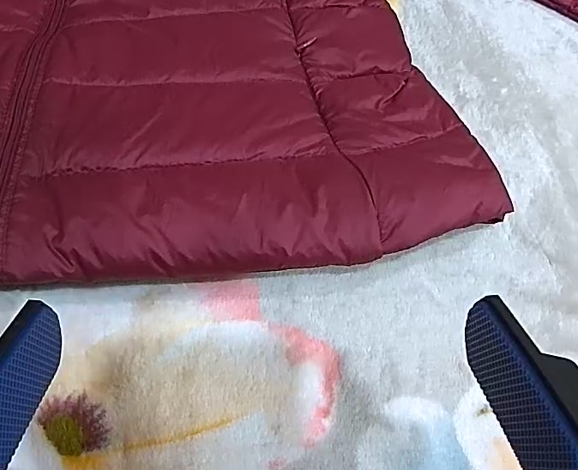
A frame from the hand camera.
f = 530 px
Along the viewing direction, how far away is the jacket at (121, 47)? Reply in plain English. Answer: Around 399 mm.
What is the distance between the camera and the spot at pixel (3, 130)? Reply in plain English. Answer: 344 mm from the camera.
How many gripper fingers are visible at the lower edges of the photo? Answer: Two gripper fingers
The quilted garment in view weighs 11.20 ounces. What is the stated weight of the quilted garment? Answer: 11.20 ounces
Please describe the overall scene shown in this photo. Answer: A dark red quilted garment lies on a soft, pale fabric with a floral pattern. The ends of a gripper's fingers, which have blue textured surfaces, are visible at the lower left and lower right.
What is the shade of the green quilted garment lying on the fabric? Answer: The quilted garment is not green; it is dark red.
